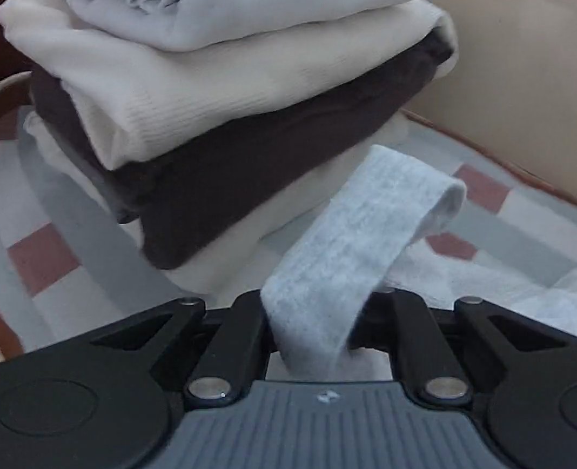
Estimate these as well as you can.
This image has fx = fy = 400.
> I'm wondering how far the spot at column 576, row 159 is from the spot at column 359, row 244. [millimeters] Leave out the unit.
425
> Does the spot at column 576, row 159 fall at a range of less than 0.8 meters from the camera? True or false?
true
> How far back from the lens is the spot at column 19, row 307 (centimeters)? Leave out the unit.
27.0
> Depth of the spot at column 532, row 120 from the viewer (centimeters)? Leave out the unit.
40.3
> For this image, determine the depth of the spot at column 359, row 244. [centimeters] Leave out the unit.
11.7
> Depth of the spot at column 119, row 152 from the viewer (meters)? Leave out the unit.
0.183
